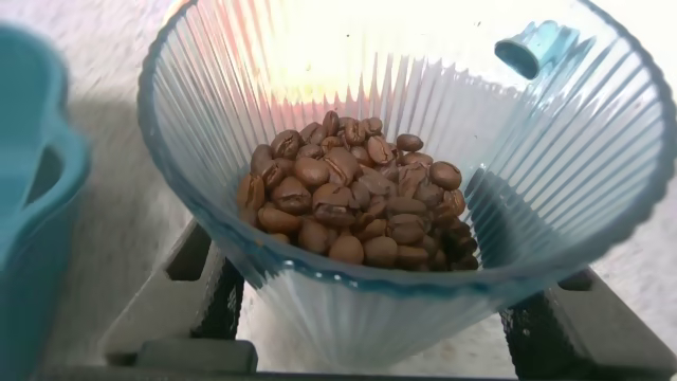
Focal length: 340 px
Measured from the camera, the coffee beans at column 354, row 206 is 104 millimeters away.
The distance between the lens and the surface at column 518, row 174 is 114 millimeters.
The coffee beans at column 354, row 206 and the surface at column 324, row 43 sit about 61 millimeters from each other.
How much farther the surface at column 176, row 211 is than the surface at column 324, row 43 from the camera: 93 millimeters.
